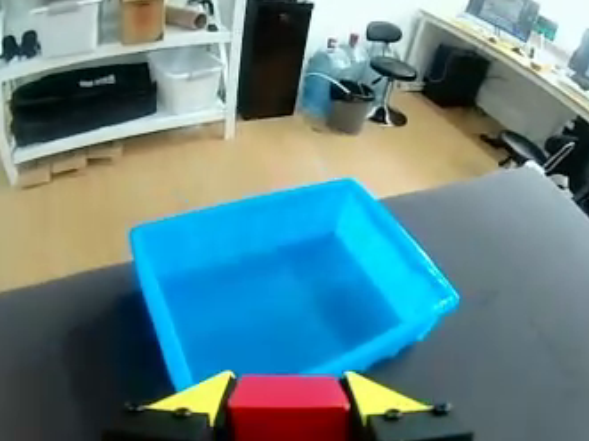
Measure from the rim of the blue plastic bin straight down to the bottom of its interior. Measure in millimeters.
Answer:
69 mm
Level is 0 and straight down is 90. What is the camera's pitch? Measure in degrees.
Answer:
42 deg
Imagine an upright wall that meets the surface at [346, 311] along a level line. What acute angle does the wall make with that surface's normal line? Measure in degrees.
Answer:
1 deg
